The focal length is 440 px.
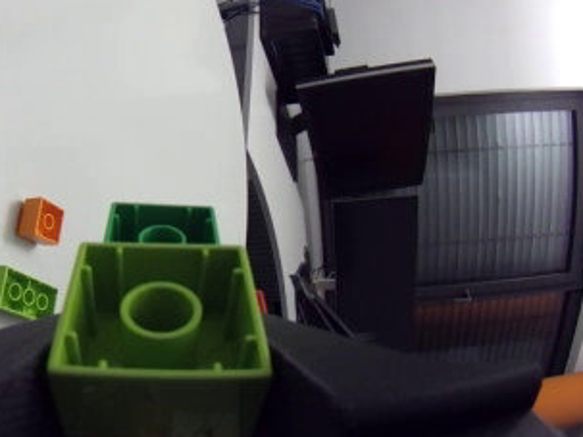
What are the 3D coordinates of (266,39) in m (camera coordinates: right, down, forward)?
(-0.056, -0.563, 1.314)

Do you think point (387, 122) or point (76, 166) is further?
point (387, 122)

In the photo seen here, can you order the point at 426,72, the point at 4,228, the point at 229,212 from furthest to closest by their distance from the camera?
1. the point at 426,72
2. the point at 229,212
3. the point at 4,228

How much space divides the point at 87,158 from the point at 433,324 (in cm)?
270.4

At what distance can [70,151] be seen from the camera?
371mm

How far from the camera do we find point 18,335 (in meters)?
0.063

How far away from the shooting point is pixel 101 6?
430 millimetres

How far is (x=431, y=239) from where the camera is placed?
2.634 m

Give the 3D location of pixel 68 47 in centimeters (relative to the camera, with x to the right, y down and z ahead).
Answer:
(-21.3, -17.3, 36.8)

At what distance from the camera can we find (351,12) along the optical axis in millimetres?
2011

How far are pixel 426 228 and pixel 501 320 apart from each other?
86.2 centimetres

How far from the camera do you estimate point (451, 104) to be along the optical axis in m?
2.244

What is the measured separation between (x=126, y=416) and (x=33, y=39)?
1.226 feet

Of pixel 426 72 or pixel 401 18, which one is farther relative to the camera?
pixel 401 18

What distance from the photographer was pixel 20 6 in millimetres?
296

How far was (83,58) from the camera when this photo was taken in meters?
0.394

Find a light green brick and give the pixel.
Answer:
(156, 337)

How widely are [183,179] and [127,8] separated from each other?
0.869ft
